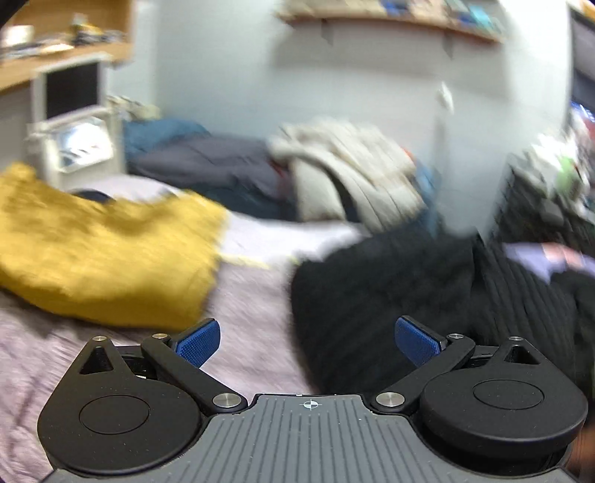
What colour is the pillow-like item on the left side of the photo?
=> Mustard yellow
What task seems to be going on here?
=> Possibly tidying clothes or bedding
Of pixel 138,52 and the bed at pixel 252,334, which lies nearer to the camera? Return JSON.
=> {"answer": "bed at pixel 252,334"}
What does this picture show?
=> A gripper with two blue-padded fingers faces a cluttered bed with a yellow pillow-like item, dark fabric and piled clothes or bedding, with shelves on the wall behind.
